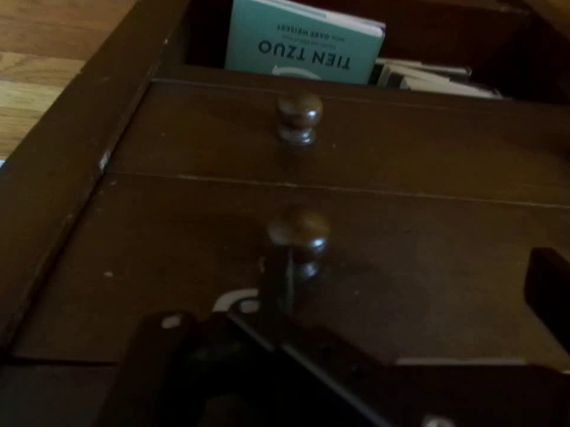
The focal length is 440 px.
Operator: How far away does the surface at (314, 25) sit from the point where this was shot? Tell me briefly.
Robot: 45 cm from the camera.
Operator: What depth would a depth sensor at the camera report for the dark brown drawer seen at (416, 278)? Answer in a sentence.
Robot: The dark brown drawer seen at (416, 278) sits about 19 cm away.
Operator: Could you estimate how far the surface at (337, 104) is from the camera? Tell me briefly.
Robot: 29 cm, roughly.
Operator: What's the depth of the surface at (490, 274) in this frame? Tell me briefly.
Robot: Depth: 19 cm.
